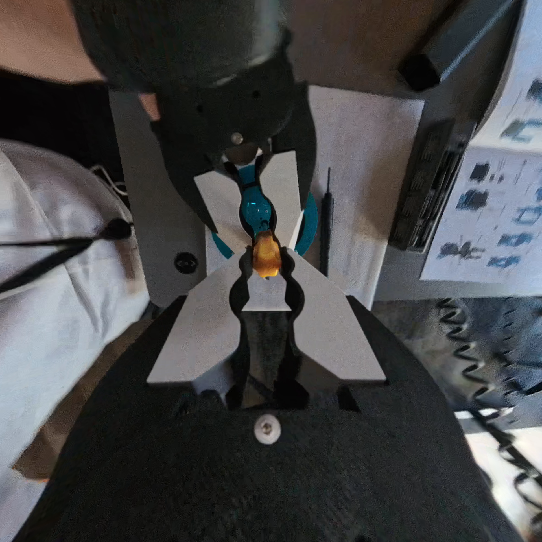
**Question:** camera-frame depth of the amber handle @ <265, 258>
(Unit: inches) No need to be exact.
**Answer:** Roughly 5 inches from the viewpoint.

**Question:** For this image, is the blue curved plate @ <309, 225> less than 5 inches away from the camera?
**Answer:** no

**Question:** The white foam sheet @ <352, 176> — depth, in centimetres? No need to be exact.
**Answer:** Approximately 32 centimetres.

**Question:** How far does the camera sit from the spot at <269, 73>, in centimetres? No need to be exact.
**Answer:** 11 centimetres from the camera.

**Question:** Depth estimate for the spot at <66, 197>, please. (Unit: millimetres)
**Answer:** Estimated at 297 millimetres.

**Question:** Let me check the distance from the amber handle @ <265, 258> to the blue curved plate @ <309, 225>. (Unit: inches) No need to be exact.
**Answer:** About 6 inches, straight-line.

